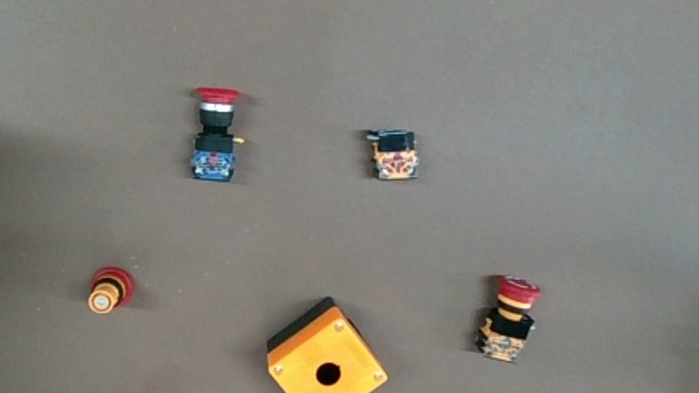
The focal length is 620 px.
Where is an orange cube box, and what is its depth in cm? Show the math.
Location: (320, 361)
Opposite edges: (285, 391), (360, 336)
Span in the image = sqrt((360 - 285)**2 + (391 - 336)**2) = 93 px
Actual span ~ 8.0 cm
Depth = focal length * actual span / span in the image = 620 * 8.0 / 93 = 53.3 cm
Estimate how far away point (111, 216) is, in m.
0.565
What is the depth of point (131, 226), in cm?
56.7
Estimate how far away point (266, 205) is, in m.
0.567
